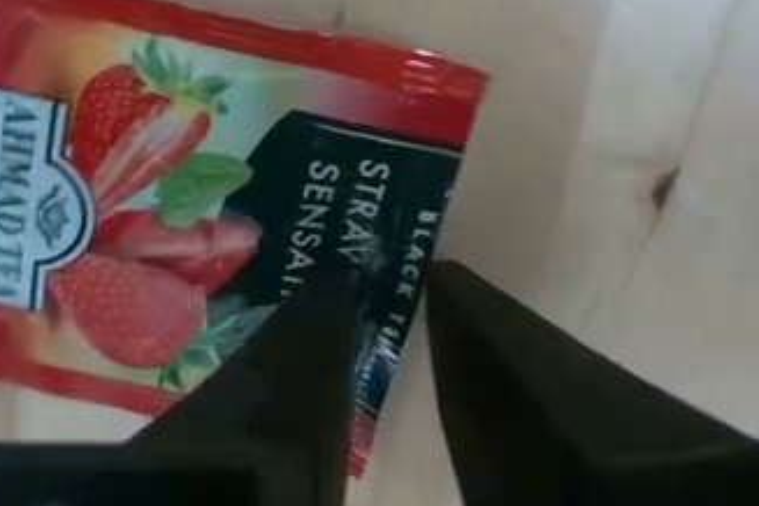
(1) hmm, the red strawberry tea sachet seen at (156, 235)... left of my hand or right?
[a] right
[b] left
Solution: [b] left
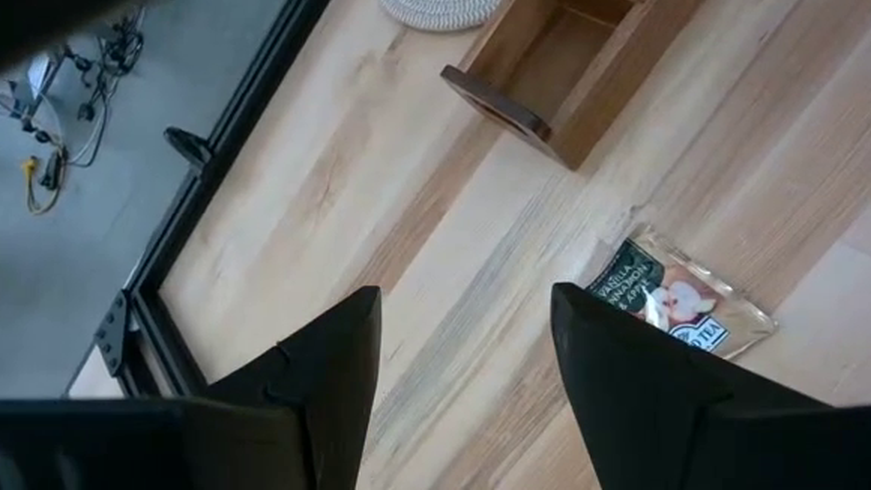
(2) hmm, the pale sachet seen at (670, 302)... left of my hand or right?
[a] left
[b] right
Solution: [b] right
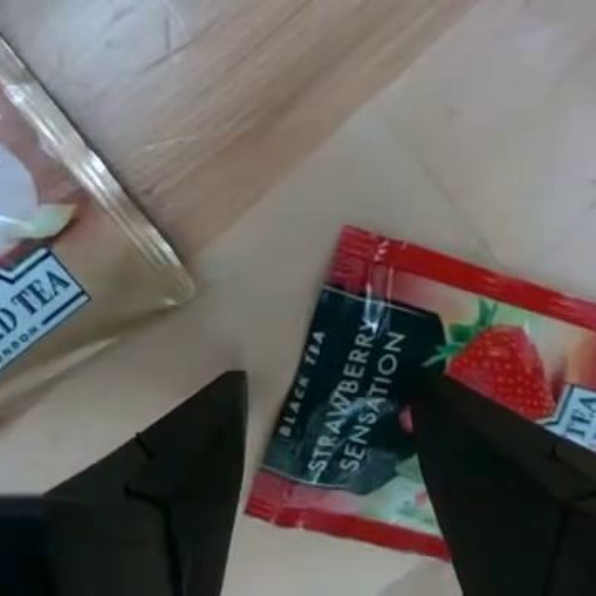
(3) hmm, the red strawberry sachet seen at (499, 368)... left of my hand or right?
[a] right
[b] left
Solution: [a] right
